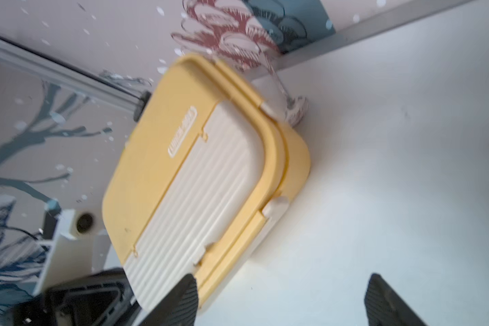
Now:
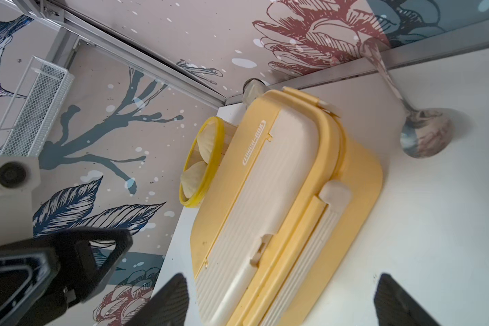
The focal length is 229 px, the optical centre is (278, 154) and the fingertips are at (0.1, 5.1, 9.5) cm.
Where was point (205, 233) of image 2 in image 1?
[127, 220]
